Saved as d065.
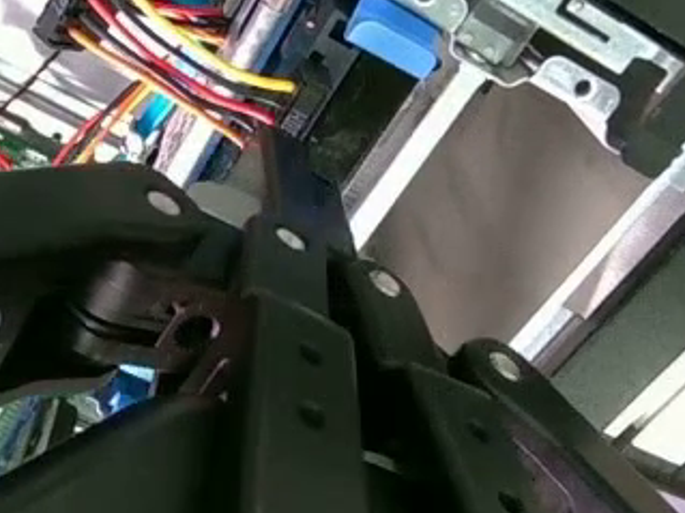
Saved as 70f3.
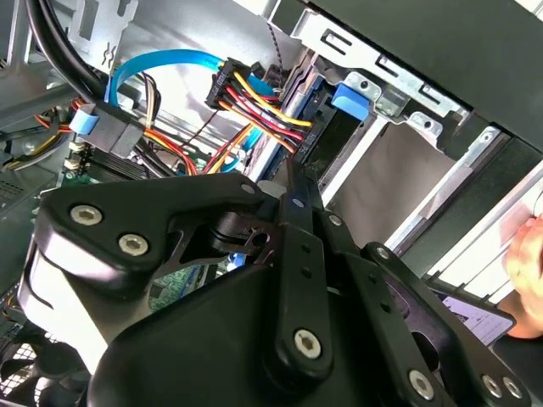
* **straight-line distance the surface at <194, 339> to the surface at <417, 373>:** 0.04m
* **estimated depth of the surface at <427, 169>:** 0.20m
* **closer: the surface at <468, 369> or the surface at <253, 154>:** The surface at <468, 369>
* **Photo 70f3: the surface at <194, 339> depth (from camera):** 0.06m
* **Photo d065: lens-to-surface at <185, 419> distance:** 0.08m
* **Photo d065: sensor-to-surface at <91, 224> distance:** 0.10m
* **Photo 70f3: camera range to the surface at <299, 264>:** 0.08m
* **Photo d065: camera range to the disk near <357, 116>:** 0.17m
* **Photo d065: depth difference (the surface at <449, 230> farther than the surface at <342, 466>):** 0.21m
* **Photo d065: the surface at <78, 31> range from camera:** 0.16m
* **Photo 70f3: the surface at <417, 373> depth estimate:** 0.07m
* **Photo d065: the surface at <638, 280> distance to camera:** 0.17m
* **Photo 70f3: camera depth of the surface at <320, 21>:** 0.13m
